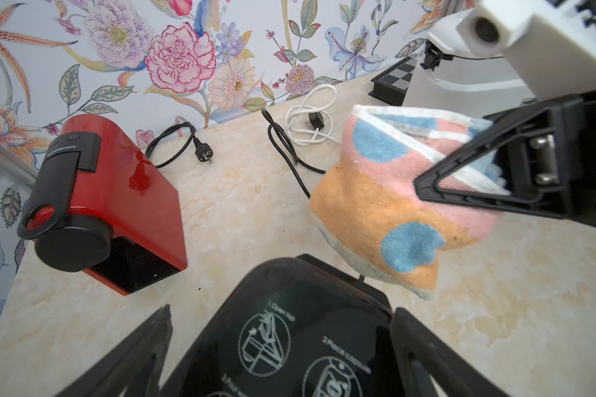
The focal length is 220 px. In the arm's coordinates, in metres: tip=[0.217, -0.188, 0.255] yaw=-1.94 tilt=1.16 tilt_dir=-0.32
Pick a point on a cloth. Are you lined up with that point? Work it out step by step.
Cloth: at (388, 231)
Where the gripper would land if lowered vertically: (283, 325)
Offset right in the picture ≈ 0.072 m
Offset up in the picture ≈ 0.062 m
Picture right, in the arm's axes = (cos(yaw), sin(yaw)) = (cos(-1.94), sin(-1.94)) = (-0.361, -0.933)
Picture up, in the arm's axes = (-sin(yaw), cos(yaw)) = (0.933, -0.361)
Move = offset right * picture right + offset up * picture up = 0.072 * (-0.361, -0.933) + 0.062 * (0.933, -0.361) = (0.032, -0.090) m
New position = tip + move = (0.217, -0.188) + (0.032, -0.090) = (0.249, -0.278) m
Length of the move = sqrt(0.032^2 + (-0.090)^2) = 0.096 m
Lined up (within 0.02 m)? 0.096 >= 0.02, so no
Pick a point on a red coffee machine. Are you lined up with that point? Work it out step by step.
Red coffee machine: at (101, 221)
Where the gripper would land if lowered vertically: (283, 325)
Offset right in the picture ≈ -0.205 m
Offset up in the picture ≈ 0.112 m
Picture right, in the arm's axes = (cos(yaw), sin(yaw)) = (cos(-1.94), sin(-1.94)) = (-0.361, -0.933)
Picture up, in the arm's axes = (-sin(yaw), cos(yaw)) = (0.933, -0.361)
Move = offset right * picture right + offset up * picture up = -0.205 * (-0.361, -0.933) + 0.112 * (0.933, -0.361) = (0.179, 0.151) m
New position = tip + move = (0.217, -0.188) + (0.179, 0.151) = (0.396, -0.037) m
Length of the move = sqrt(0.179^2 + 0.151^2) = 0.234 m
Lined up (within 0.02 m)? 0.234 >= 0.02, so no
